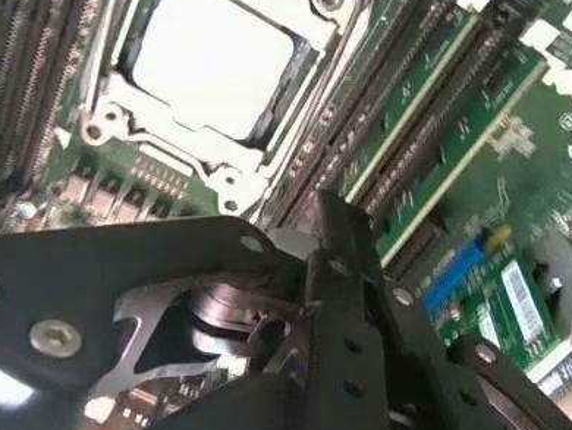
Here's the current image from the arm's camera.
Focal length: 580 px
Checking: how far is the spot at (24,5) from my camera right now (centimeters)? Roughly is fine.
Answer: 19 centimeters
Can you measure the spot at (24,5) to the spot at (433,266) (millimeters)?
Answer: 170 millimeters
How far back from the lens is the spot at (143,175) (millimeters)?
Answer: 220 millimeters
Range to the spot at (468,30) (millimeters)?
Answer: 177 millimeters
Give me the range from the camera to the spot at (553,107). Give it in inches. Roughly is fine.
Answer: 7 inches
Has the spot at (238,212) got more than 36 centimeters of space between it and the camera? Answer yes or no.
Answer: no
